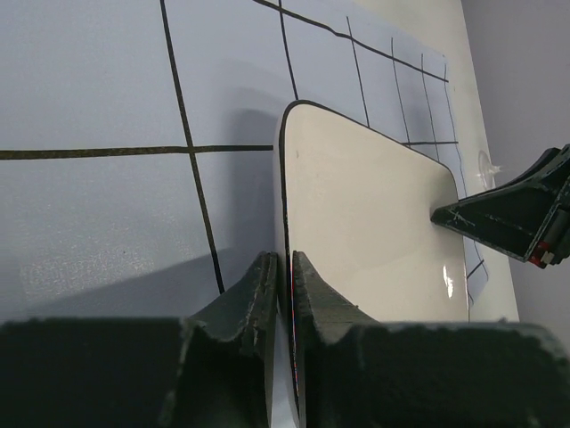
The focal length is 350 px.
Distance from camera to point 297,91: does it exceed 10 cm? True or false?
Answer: true
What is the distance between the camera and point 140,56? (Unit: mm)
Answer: 135 mm
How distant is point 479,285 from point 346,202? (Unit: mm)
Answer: 321 mm
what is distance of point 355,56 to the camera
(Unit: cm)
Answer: 27.1 cm
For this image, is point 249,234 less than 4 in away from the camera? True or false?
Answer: false
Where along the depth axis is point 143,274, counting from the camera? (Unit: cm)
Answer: 12.6 cm
